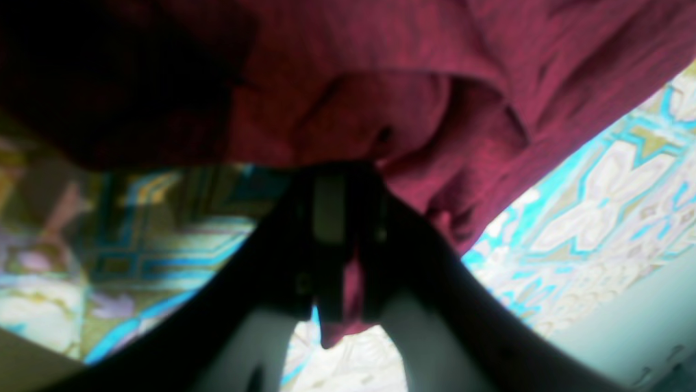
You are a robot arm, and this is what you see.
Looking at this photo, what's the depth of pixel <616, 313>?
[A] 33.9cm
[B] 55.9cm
[A]
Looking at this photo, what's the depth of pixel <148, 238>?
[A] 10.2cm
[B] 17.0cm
[A]
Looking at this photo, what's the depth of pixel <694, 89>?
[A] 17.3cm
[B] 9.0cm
[A]
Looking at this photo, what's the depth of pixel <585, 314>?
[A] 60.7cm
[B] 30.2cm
[B]
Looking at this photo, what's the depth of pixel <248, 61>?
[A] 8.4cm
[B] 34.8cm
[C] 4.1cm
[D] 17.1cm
[A]
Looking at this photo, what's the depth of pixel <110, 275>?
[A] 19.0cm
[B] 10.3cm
[B]
